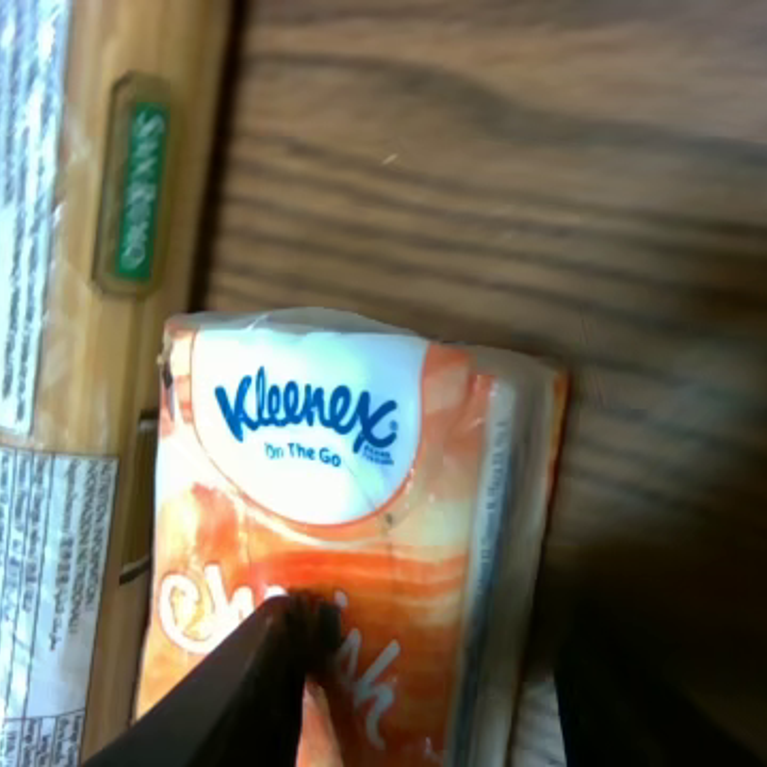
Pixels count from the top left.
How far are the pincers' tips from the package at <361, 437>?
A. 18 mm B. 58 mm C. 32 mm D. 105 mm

C.

